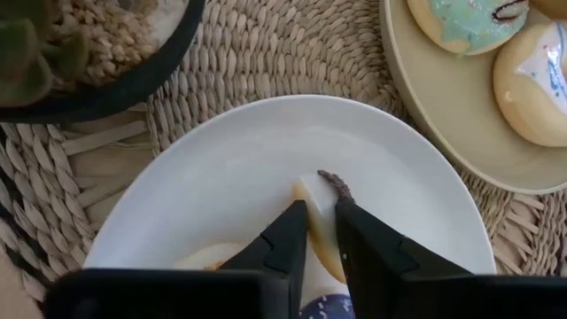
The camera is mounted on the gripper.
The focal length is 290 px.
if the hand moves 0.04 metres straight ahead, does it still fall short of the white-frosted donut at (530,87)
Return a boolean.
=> True
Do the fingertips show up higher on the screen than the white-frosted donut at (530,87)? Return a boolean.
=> False.
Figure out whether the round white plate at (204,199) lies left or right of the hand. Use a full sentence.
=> From the hand's current position, the round white plate at (204,199) is to the left.
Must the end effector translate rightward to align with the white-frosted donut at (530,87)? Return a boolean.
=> True
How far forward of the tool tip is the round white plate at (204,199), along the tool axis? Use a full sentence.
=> Depth-wise, along the approach, the round white plate at (204,199) lies in front of the fingers by 0.7 inches.
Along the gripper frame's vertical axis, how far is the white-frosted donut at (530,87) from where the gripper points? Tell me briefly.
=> It's 1.5 inches up in the gripper's frame.
